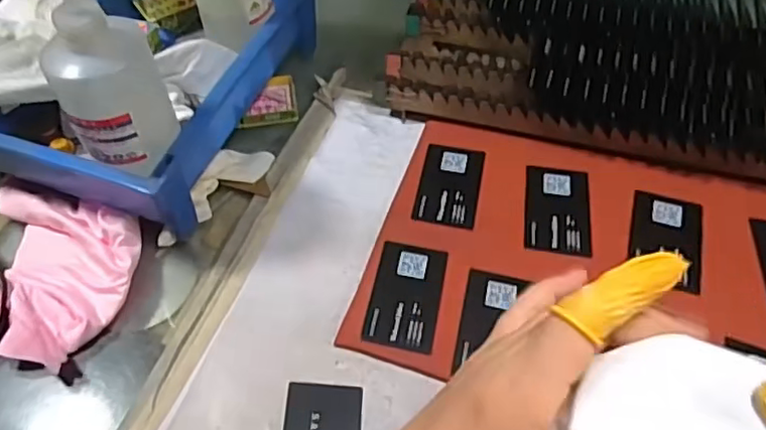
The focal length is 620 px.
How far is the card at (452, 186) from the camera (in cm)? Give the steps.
Edge pixels: (457, 148), (443, 225)
Real span ≈ 6.7 cm
Span in the image = sqrt((457 - 443)^2 + (225 - 148)^2) = 78 px
Distance from the camera = focal length * real span / span in the image = 620 * 6.7 / 78 = 53.3 cm
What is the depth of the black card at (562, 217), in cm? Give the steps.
Edge pixels: (558, 169), (558, 254)
Real span ≈ 6.9 cm
Span in the image = 254 - 169 = 85 px
Distance from the camera = focal length * real span / span in the image = 620 * 6.9 / 85 = 50.3 cm
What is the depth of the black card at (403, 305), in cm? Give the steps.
Edge pixels: (415, 246), (395, 348)
Real span ≈ 7.7 cm
Span in the image = sqrt((415 - 395)^2 + (348 - 246)^2) = 104 px
Distance from the camera = focal length * real span / span in the image = 620 * 7.7 / 104 = 45.9 cm
